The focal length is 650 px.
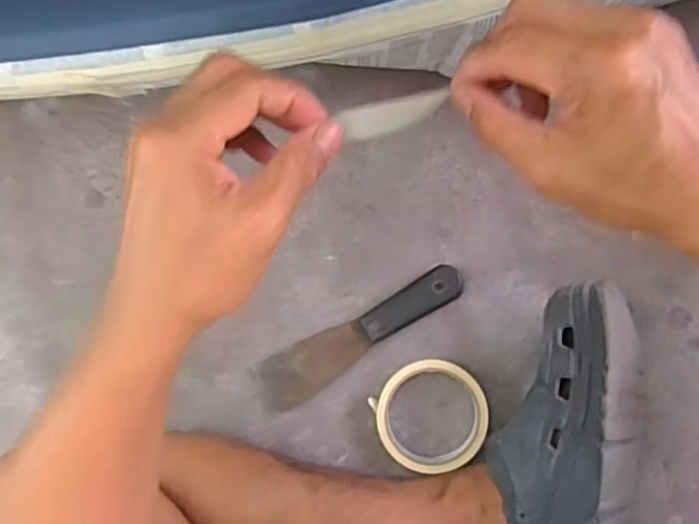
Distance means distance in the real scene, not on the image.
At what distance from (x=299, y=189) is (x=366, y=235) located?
31.0cm

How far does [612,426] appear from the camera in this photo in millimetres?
464

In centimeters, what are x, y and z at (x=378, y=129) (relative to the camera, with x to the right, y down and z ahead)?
(1.4, -6.4, 31.5)

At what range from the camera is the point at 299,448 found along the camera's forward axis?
588mm

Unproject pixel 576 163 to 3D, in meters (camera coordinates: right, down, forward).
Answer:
(0.095, -0.042, 0.274)

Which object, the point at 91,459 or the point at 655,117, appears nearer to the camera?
the point at 655,117

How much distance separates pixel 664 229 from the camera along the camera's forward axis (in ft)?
0.916

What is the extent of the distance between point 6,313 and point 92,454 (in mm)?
393

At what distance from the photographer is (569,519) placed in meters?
0.463

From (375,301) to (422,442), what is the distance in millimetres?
130

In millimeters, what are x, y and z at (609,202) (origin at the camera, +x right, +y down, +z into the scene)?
(113, -26, 281)

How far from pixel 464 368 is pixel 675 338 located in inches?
7.18

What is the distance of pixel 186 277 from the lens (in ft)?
0.917

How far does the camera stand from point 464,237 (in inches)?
23.10

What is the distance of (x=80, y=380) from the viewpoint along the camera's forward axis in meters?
0.284

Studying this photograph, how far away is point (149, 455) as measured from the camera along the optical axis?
0.309 metres

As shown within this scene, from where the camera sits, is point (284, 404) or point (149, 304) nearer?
point (149, 304)

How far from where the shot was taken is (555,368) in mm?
480

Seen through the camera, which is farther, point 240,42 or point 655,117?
point 240,42

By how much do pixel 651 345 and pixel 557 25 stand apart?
1.258ft

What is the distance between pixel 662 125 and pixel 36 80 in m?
0.362

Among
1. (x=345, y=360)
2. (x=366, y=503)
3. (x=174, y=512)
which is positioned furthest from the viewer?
(x=345, y=360)

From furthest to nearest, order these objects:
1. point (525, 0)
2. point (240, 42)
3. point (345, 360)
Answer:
1. point (345, 360)
2. point (240, 42)
3. point (525, 0)
